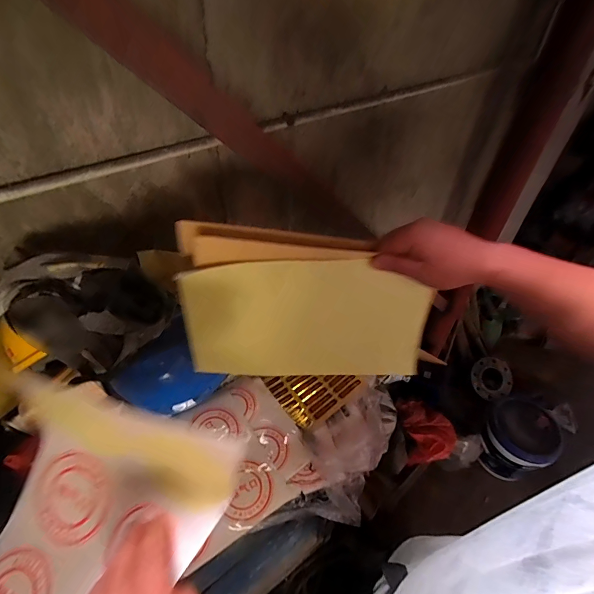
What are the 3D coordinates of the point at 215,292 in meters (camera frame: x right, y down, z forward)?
(-0.122, -0.006, 0.546)

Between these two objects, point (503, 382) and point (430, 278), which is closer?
point (430, 278)

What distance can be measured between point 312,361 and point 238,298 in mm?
159

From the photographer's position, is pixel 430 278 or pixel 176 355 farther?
pixel 176 355

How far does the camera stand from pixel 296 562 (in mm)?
1253

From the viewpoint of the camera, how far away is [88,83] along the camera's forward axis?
0.58 meters

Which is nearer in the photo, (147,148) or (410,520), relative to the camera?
(147,148)

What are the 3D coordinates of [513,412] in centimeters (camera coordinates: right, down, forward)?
(91.5, 48.9, 154.2)

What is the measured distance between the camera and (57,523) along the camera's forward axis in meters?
0.37

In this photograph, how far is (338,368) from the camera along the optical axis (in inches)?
23.54

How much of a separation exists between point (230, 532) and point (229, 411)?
203 mm

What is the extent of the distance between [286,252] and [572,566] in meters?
0.38

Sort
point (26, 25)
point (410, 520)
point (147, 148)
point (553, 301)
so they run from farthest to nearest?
1. point (410, 520)
2. point (147, 148)
3. point (26, 25)
4. point (553, 301)

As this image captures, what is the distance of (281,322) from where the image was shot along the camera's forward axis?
0.57 metres

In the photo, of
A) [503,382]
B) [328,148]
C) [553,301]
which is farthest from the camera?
[503,382]

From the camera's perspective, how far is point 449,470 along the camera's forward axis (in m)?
1.69

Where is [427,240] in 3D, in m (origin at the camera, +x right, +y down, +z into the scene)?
(0.159, -0.069, 0.442)

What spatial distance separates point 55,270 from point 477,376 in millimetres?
1941

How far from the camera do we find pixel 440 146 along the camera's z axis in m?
1.27

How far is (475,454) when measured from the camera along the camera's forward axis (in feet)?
5.02

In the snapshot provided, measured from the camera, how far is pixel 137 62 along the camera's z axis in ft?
1.39

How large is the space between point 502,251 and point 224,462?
550 mm

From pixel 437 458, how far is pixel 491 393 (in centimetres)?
70.0
